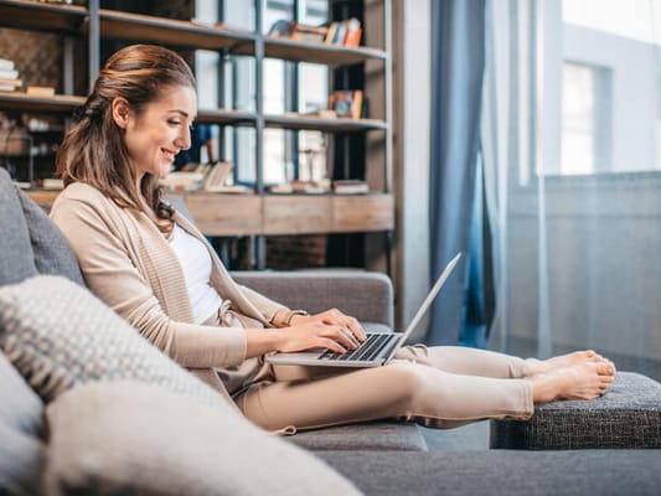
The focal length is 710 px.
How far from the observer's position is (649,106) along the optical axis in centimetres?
288

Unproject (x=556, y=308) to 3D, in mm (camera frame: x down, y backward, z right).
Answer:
(277, -3270, 1038)

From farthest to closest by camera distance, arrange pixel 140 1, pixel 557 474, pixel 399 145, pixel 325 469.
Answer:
pixel 140 1 → pixel 399 145 → pixel 557 474 → pixel 325 469

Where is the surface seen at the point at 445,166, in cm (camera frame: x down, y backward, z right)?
(-41, -358, 58)

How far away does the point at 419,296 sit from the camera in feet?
12.6

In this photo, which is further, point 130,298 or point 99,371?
point 130,298

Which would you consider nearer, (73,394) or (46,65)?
(73,394)

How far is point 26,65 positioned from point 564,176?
15.6 ft

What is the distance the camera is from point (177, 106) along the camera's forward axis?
5.05 feet

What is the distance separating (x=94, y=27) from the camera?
9.75 ft

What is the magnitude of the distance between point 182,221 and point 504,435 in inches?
34.0

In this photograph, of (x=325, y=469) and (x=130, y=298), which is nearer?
(x=325, y=469)

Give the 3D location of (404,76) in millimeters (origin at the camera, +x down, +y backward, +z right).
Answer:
(-913, -3768, 395)

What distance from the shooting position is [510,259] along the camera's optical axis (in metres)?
3.45

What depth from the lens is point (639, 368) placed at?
290 centimetres

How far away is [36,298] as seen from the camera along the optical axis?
0.76m

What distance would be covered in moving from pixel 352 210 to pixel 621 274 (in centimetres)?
129

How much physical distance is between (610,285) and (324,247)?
1.91 m

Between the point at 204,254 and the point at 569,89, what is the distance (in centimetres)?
219

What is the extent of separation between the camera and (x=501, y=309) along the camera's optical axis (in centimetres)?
347

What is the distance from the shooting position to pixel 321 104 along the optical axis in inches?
207

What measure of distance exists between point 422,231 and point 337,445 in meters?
2.74

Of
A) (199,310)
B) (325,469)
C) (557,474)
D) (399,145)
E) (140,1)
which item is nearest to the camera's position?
(325,469)
